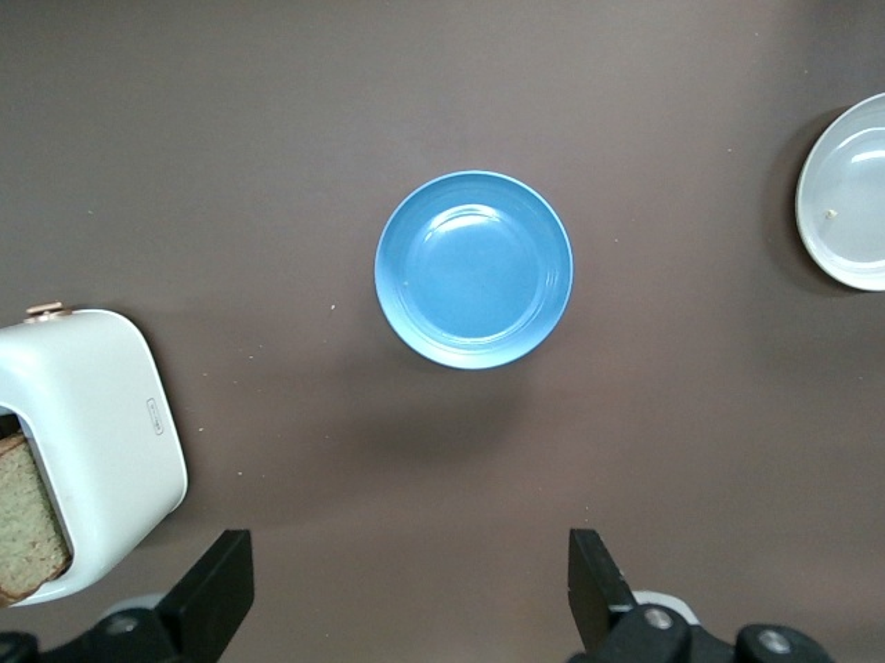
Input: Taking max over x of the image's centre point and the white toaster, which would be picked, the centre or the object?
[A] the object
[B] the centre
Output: B
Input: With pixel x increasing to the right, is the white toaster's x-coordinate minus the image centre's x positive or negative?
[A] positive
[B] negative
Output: B
